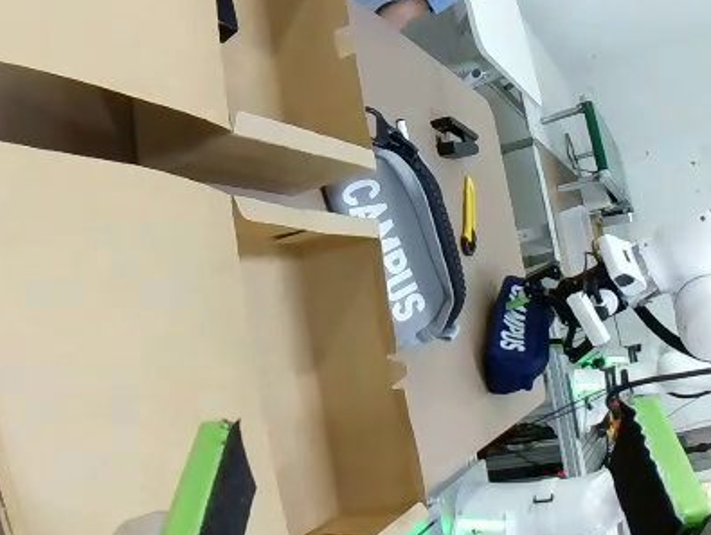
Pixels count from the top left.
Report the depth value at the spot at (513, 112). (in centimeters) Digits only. 218.8
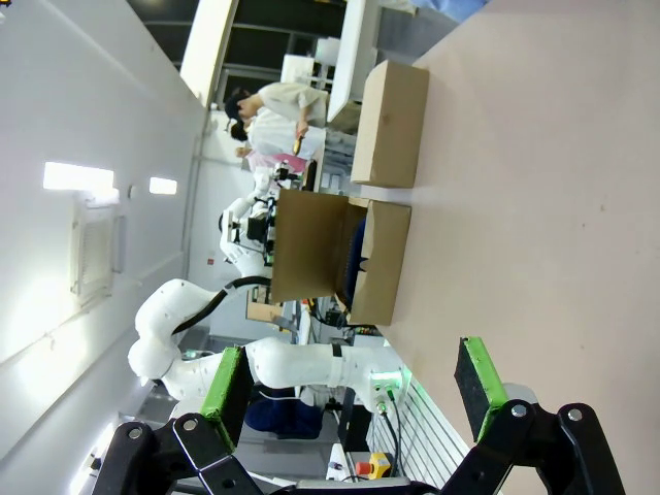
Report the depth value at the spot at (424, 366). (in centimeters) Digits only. 55.8
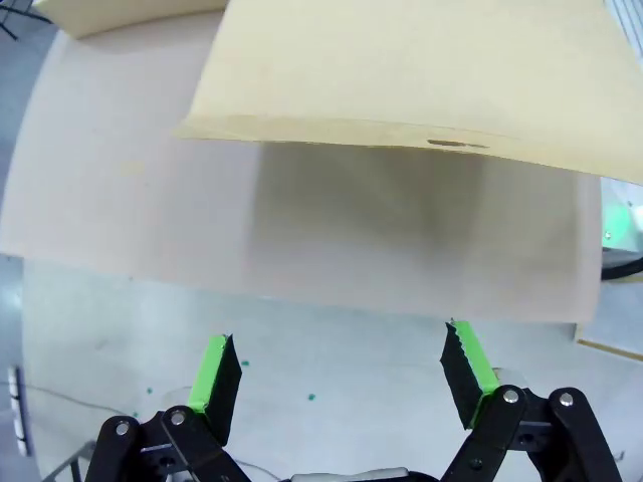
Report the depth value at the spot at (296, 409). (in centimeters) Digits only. 27.0
